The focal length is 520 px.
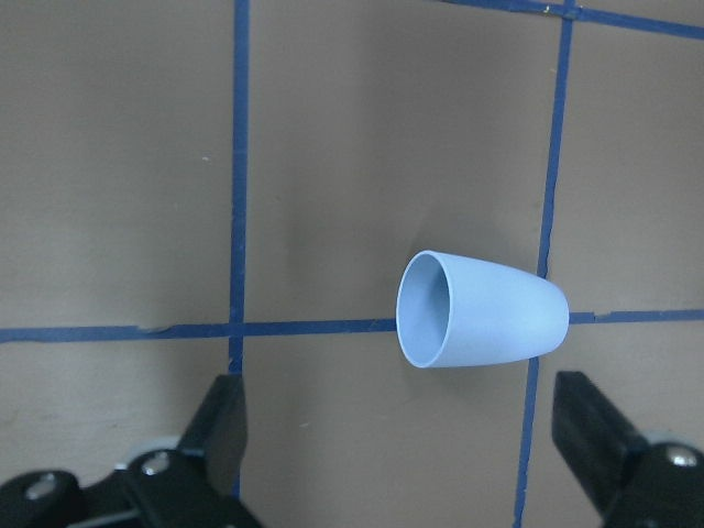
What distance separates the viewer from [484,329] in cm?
32.5

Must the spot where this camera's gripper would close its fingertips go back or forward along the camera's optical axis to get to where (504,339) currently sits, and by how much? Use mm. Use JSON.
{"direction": "forward", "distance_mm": 174}

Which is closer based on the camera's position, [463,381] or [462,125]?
[462,125]

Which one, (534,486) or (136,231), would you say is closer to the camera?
(136,231)

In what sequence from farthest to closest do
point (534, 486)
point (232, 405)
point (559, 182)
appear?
point (534, 486), point (559, 182), point (232, 405)

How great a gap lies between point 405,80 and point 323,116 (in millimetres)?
65

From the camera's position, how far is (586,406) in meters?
0.122

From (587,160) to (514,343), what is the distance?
17.4 cm

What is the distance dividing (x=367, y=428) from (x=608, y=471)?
0.989 feet

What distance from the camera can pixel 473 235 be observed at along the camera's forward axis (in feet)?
1.302

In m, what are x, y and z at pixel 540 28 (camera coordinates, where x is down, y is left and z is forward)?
(-0.177, -0.135, 0.387)

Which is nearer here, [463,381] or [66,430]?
[66,430]

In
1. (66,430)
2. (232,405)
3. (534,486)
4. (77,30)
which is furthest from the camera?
(534,486)

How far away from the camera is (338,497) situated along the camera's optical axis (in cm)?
39.7

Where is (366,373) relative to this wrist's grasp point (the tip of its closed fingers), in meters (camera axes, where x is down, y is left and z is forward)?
(0.046, 0.007, 0.231)

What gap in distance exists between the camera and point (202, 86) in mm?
334

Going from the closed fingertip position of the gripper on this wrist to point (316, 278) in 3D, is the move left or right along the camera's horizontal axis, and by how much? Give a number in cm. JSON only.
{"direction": "left", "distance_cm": 4.4}

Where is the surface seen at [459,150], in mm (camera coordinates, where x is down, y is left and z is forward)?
(-84, -73, 384)

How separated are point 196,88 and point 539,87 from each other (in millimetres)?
251

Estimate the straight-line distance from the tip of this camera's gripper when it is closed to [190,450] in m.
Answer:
0.069

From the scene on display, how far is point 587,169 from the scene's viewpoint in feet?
1.357

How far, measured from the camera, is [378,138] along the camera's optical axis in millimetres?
368

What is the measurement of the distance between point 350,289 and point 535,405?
0.627 feet

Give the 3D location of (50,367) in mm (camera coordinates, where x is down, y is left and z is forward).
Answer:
(69, 202, 333)

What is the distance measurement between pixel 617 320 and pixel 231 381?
39.5 centimetres

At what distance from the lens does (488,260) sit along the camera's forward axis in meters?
0.403

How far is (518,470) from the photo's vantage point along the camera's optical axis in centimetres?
43.6
